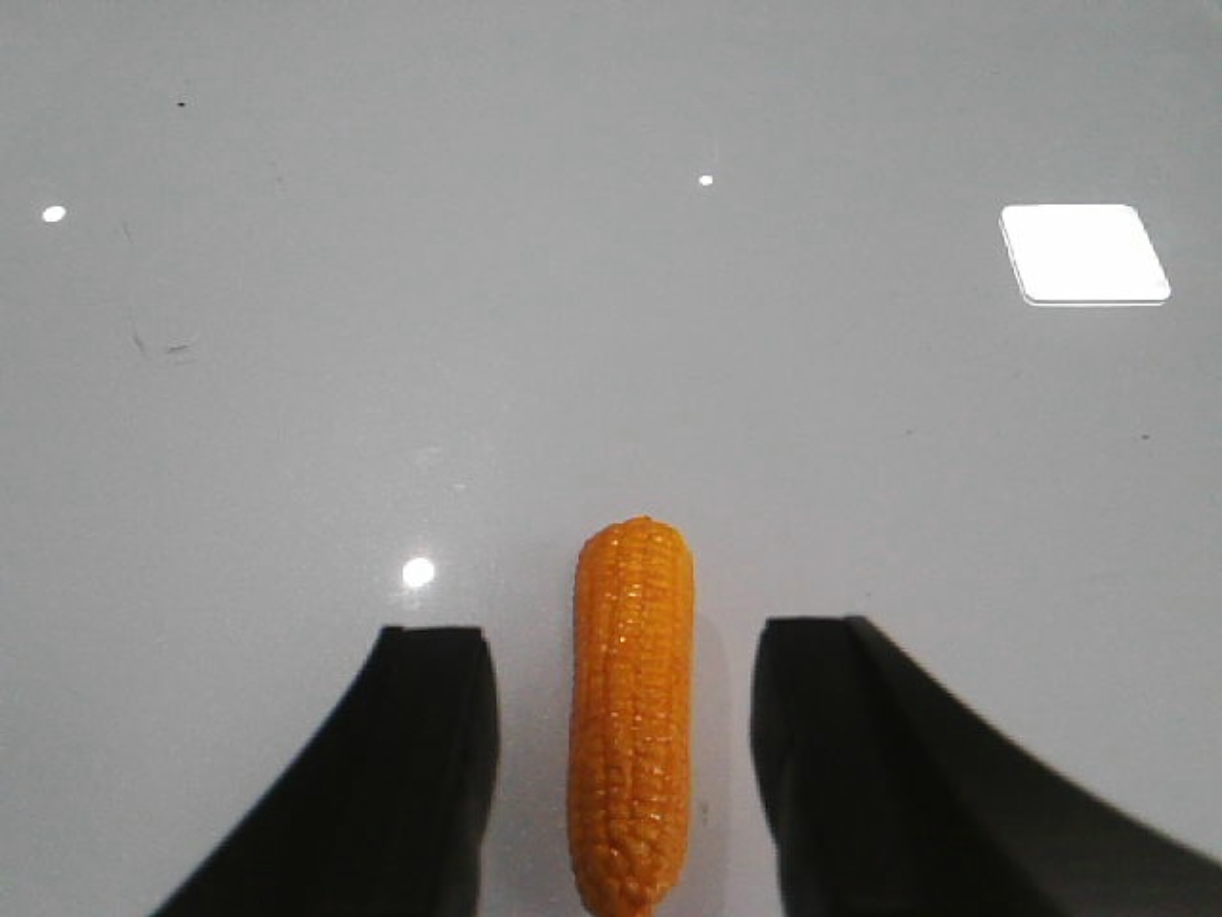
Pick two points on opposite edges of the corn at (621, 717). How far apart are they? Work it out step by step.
True span ≈ 3.8 cm
Edges: (571, 716), (688, 719)
Span in pixels = √((688 − 571)² + (719 − 716)²) = 117 px
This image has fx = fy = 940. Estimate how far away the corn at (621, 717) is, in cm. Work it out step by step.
Distance from the camera = focal length × true span ÷ span in pixels = 940 × 3.8 ÷ 117 = 30.5 cm
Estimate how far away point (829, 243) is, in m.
0.494
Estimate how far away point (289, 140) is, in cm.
57.3
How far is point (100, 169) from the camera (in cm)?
56.4
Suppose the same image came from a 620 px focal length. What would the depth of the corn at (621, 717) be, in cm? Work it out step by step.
Distance from the camera = focal length × true span ÷ span in pixels = 620 × 3.8 ÷ 117 = 20.1 cm
